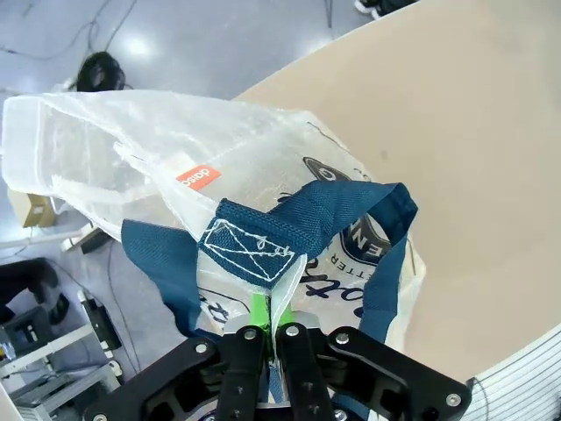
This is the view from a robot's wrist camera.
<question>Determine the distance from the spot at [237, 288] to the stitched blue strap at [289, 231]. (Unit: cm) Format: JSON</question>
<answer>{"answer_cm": 3.8}</answer>
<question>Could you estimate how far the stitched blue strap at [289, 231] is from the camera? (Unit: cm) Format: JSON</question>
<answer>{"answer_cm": 11.5}</answer>
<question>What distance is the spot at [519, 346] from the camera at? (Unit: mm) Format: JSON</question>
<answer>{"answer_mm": 395}</answer>
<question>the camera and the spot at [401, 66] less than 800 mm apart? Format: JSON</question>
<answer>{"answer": true}</answer>
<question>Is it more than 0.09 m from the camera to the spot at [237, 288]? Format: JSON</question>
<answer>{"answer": true}</answer>
